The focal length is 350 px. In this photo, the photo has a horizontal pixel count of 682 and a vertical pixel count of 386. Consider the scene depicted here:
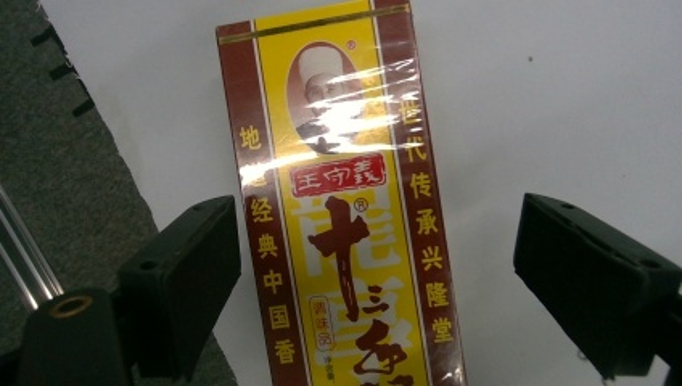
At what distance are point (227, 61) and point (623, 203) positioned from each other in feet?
0.470

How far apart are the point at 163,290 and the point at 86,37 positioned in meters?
0.120

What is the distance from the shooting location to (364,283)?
0.334 ft

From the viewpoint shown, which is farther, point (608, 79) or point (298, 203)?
point (608, 79)

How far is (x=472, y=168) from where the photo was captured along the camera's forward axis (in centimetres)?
12.6

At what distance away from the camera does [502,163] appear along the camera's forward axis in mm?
126

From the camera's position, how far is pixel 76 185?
3.710ft

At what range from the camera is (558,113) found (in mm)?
124

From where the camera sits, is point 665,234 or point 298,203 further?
point 665,234

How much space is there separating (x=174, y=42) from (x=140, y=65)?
15mm

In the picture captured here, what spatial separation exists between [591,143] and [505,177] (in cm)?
3.2

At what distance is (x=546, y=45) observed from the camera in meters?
0.123

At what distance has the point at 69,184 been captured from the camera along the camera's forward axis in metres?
1.132

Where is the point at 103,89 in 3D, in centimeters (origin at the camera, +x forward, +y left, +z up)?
(12.9, 8.9, 3.9)

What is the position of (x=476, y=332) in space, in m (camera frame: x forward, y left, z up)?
(0.128, -0.050, -0.051)

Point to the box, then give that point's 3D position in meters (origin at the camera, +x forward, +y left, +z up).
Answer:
(346, 217), at (0.102, -0.002, -0.007)

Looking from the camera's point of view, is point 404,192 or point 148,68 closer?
point 404,192

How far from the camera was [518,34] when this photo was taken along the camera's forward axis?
4.86 inches
